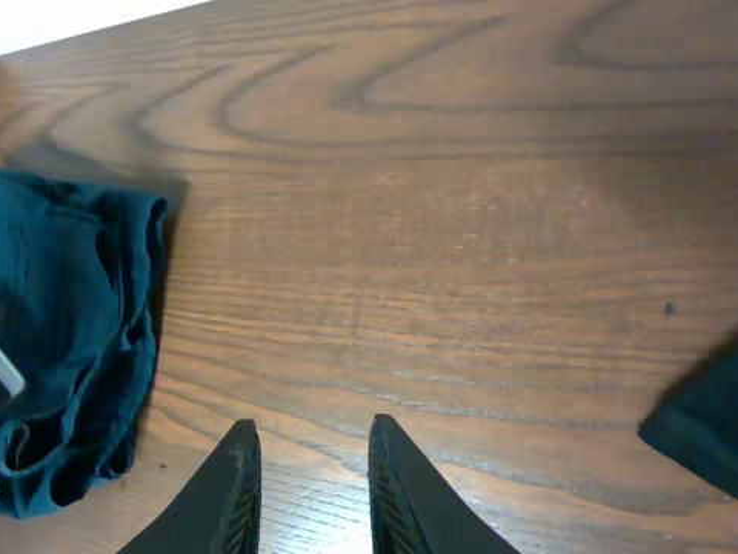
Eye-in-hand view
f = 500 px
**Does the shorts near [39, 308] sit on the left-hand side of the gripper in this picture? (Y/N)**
Y

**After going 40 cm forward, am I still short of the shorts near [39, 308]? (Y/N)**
N

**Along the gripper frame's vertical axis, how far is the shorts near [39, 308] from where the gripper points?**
down by 9.5 cm

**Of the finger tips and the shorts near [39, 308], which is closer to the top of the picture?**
the shorts near [39, 308]

